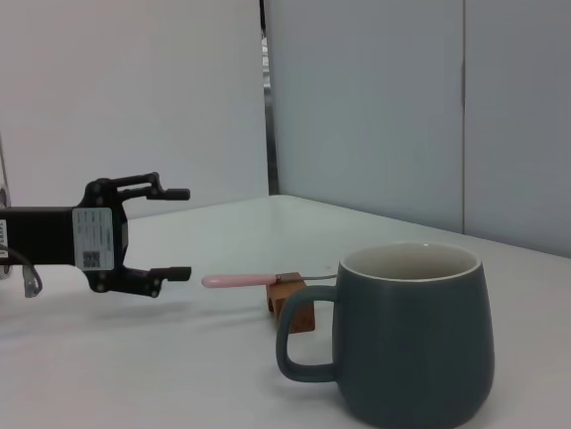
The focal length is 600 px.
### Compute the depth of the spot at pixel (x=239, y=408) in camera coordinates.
360 mm

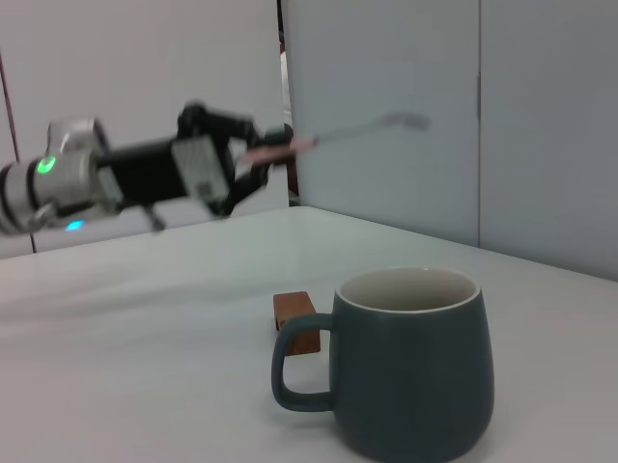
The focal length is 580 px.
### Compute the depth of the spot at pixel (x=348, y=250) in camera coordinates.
732 mm

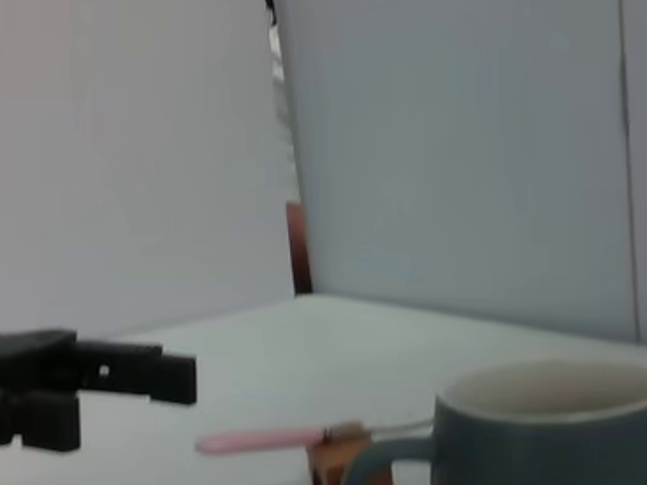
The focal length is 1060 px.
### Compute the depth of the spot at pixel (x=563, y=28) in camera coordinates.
745 mm

